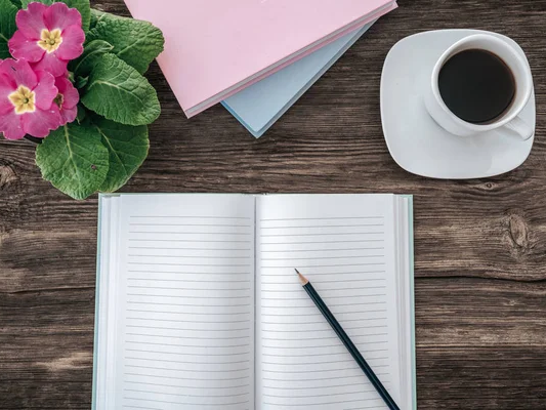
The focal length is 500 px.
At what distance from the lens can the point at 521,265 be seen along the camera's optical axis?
68 cm

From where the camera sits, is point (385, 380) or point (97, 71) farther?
point (385, 380)

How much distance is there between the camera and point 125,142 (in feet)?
1.81

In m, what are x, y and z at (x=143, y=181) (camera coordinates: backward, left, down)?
(-0.66, 0.17, -0.03)

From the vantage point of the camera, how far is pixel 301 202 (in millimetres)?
638

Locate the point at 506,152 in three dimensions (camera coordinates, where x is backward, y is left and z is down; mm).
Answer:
(-651, -304, -69)

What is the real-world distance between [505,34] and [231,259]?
48 cm

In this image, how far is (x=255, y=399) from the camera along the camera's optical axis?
639 mm

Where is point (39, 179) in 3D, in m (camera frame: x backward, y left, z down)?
(-0.66, 0.32, -0.03)

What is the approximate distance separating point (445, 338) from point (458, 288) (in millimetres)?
70

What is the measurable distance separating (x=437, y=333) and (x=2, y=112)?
582 mm

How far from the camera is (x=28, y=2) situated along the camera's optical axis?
501mm

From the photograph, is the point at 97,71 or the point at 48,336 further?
the point at 48,336

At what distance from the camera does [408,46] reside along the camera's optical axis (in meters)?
0.64

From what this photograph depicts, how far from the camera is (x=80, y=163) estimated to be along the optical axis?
20.4 inches

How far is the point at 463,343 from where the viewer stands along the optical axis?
26.5 inches

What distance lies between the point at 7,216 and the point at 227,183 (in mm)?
300

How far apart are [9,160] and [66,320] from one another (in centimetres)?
23

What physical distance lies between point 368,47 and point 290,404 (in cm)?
48

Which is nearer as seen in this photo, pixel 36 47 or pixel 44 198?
pixel 36 47

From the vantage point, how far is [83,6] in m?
0.51
